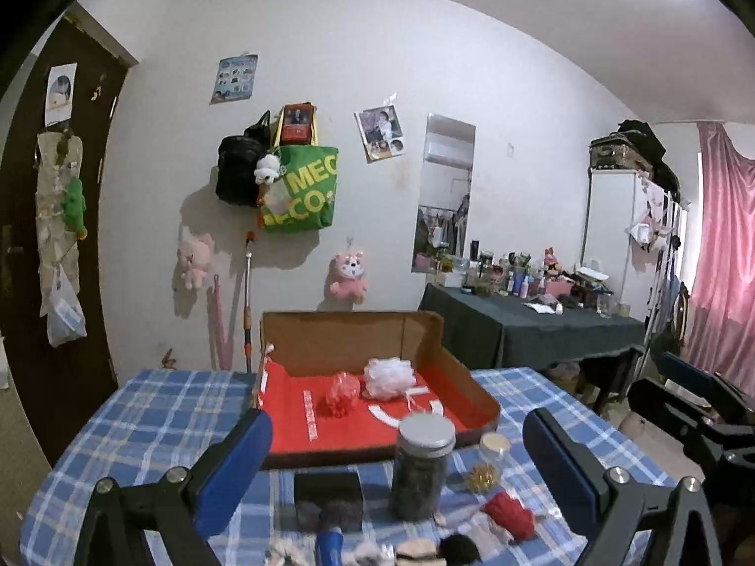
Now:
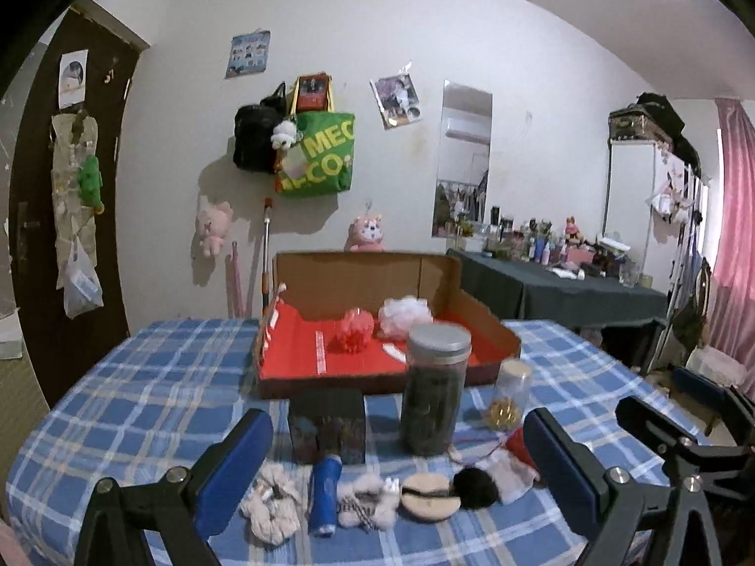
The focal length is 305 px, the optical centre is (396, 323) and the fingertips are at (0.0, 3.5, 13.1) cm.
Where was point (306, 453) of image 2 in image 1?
[311, 526]
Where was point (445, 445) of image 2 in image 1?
[431, 512]
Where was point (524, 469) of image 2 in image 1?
[501, 531]
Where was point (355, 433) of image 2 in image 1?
[354, 512]
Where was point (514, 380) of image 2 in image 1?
[493, 452]
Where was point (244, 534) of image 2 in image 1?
out of view
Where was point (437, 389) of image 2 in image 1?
[425, 476]
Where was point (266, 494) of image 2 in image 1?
[279, 563]
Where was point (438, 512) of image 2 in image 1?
out of view
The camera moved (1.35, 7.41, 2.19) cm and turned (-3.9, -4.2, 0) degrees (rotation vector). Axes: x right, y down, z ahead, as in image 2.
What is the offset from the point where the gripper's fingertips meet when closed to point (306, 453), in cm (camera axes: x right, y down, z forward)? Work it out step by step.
Match in image 1: (311, 526)
Lens distortion: too large to triangulate
Depth: about 25.9 cm
Right of the camera: about -8.5 cm
Down from the camera: about 12.2 cm
From the fingertips = (right, down, depth) - fingertips = (-8.5, 12.2, 25.9) - (0.0, 3.5, 13.1) = (-8.5, 8.7, 12.8) cm
Is that point where the fingertips would close? no
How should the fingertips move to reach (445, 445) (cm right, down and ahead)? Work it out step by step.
Match in image 1: (431, 512)
Lens distortion: too large to triangulate
Depth: about 29.5 cm
Right of the camera: about 5.0 cm
Down from the camera: about 12.6 cm
From the fingertips = (right, down, depth) - fingertips = (5.0, 12.6, 29.5) - (0.0, 3.5, 13.1) = (5.0, 9.1, 16.4) cm
Is that point where the fingertips would close? no
